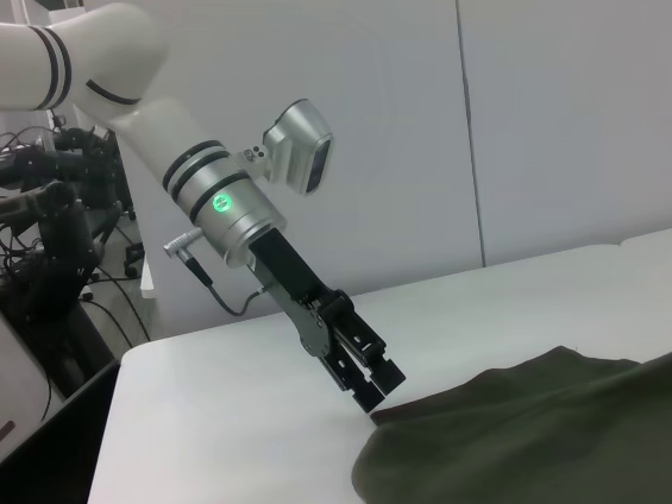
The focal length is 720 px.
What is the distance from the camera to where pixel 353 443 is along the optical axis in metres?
0.530

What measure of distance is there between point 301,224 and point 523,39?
33.4 cm

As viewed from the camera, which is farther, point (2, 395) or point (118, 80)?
point (2, 395)

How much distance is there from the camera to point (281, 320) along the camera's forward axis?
2.665 feet

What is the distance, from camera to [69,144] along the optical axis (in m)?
1.630

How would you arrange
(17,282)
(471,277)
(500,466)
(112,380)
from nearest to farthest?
1. (500,466)
2. (112,380)
3. (471,277)
4. (17,282)

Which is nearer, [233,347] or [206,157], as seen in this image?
[206,157]

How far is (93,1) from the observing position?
74.1 centimetres

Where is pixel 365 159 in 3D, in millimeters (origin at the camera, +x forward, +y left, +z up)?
(839, -35, 108)

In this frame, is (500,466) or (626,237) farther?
(626,237)

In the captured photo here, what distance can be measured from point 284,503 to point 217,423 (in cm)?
14.1

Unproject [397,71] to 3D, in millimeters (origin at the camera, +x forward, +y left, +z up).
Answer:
(817, -70, 204)

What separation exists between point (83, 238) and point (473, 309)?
947mm

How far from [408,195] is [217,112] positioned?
0.794 feet

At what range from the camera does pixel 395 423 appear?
522 millimetres

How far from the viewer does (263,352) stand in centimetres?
73.1

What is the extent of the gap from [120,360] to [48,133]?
1.095m

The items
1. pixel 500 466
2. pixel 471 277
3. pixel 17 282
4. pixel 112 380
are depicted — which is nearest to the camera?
pixel 500 466

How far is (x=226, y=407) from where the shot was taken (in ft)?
2.047

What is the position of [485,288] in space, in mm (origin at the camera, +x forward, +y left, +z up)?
(805, -168, -41)

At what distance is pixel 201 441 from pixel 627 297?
43.1 cm

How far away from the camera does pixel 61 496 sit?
0.676 metres

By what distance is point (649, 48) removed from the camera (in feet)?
2.830
